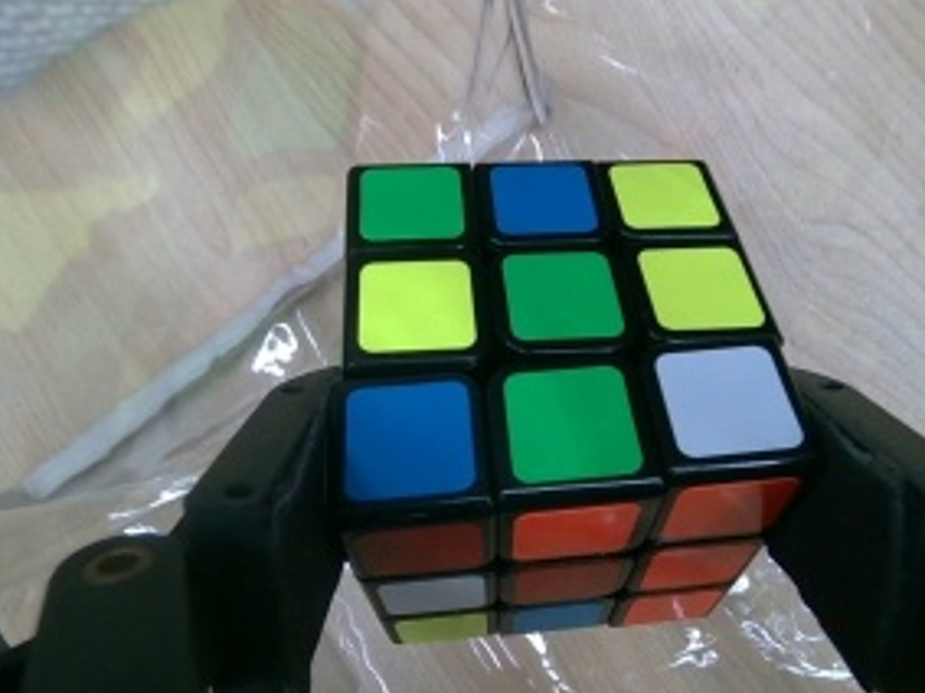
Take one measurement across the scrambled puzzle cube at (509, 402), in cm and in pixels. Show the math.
Physical span ≈ 5.6 cm
Edges: (333, 404), (794, 399)
Apparent span = √((794 − 333)² + (404 − 399)²) = 461 px
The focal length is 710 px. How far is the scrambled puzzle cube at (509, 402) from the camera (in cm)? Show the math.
Distance from the camera = focal length × physical span / apparent span = 710 × 5.6 / 461 = 8.6 cm
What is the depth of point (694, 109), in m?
0.218
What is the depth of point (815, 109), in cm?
21.7
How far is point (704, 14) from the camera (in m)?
0.220
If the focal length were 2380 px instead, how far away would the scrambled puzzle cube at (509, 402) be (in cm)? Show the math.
Distance from the camera = focal length × physical span / apparent span = 2380 × 5.6 / 461 = 28.9 cm
